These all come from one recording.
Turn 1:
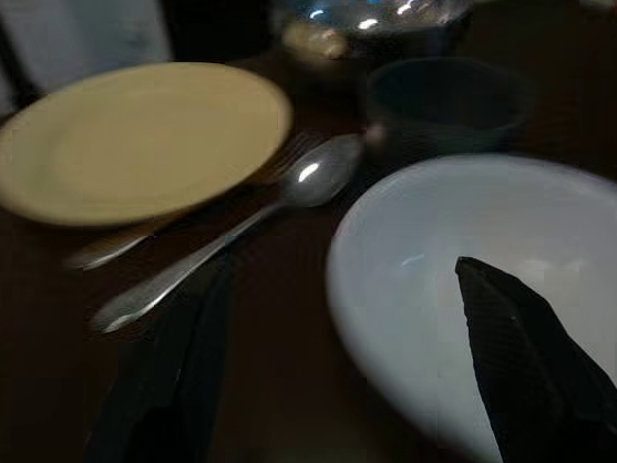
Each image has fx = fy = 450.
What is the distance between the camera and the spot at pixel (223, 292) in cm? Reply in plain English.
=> The depth is 9.1cm.
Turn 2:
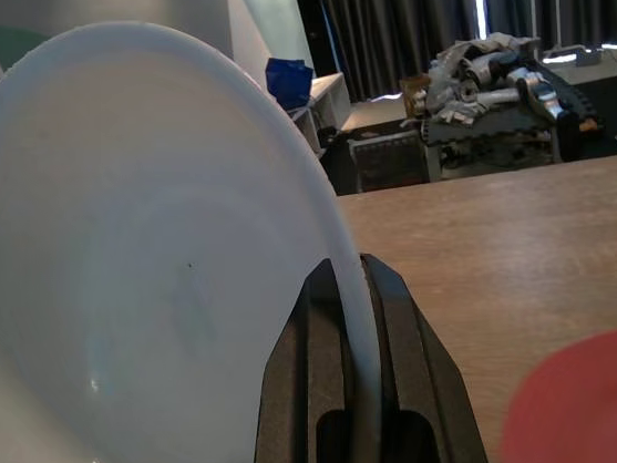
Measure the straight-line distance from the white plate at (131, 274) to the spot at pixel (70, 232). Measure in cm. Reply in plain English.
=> I get 2.4cm.
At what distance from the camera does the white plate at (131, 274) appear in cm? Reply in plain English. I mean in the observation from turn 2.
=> Depth: 14.5cm.
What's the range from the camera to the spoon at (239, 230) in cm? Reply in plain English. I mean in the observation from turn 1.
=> Its depth is about 28.5cm.
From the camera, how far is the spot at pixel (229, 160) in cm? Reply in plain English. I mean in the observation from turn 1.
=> Maybe 33.6cm.
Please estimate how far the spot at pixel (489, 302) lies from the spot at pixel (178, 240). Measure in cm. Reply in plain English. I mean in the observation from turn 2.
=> I get 28.1cm.
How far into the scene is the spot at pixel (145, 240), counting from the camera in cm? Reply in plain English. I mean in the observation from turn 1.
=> Its depth is about 28.0cm.
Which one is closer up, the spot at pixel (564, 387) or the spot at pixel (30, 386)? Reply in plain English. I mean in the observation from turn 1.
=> The spot at pixel (564, 387), I think.
